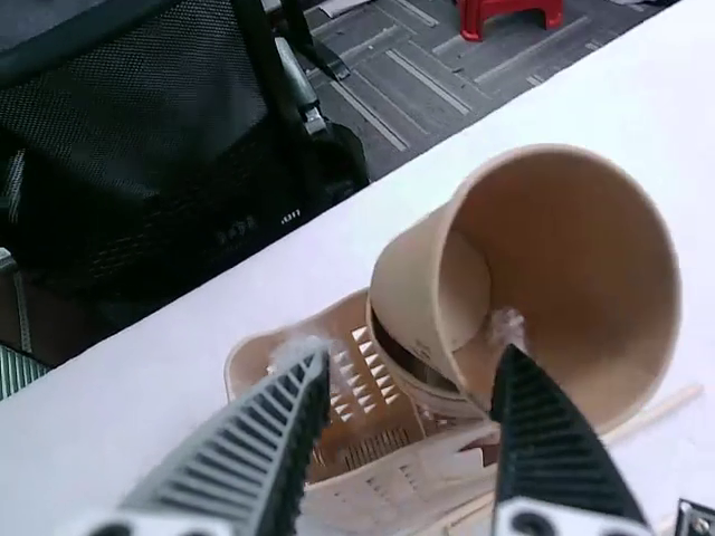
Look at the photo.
The scene depth at the spot at 396,40 is 1737 mm.
The depth of the spot at 228,159 is 707 mm.
The distance from the camera to the spot at 322,31 comes out to 1873 mm.
The spot at 354,191 is at a depth of 840 mm.
By my estimate, the spot at 238,371 is 234 mm from the camera.
Between the spot at 314,72 and the spot at 346,217, the lens is nearest to the spot at 346,217.
